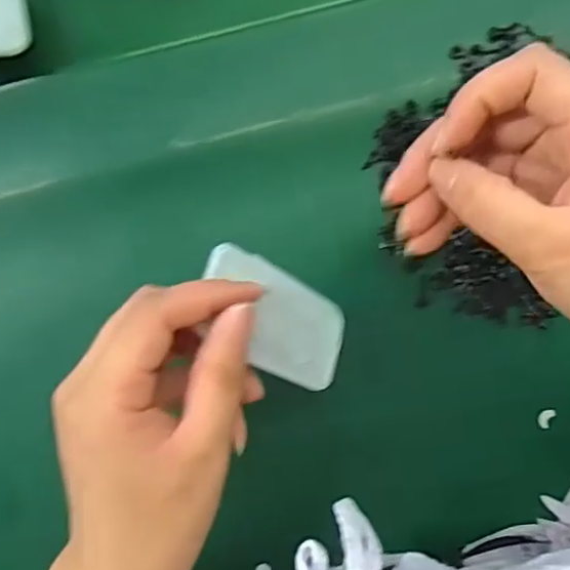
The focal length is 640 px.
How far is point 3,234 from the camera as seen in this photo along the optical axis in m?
0.334

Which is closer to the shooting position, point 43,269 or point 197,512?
point 197,512

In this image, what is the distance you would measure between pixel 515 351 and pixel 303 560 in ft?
0.579

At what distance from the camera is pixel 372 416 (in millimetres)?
342

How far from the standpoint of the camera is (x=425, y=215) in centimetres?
24.5

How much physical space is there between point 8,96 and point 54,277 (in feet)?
0.302

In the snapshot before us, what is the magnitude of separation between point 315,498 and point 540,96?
22.9 cm

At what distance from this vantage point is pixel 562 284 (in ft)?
0.692

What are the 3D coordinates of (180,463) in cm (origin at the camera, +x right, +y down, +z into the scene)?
(-3.5, 6.2, 22.1)

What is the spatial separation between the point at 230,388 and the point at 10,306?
0.537ft

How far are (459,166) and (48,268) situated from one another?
0.217 meters

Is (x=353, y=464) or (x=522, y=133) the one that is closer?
(x=522, y=133)

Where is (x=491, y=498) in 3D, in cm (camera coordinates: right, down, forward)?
(11.4, 11.8, 33.5)

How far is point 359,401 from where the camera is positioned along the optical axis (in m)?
0.343

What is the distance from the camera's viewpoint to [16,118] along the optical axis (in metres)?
0.337

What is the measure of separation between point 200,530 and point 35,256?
6.97 inches

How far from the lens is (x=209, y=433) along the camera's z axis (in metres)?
0.229

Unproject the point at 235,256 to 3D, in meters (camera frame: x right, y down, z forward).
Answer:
(-0.020, -0.011, 0.268)

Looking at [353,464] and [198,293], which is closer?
[198,293]

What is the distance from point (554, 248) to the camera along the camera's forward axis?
20.8 centimetres

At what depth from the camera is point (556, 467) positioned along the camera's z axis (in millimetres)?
332
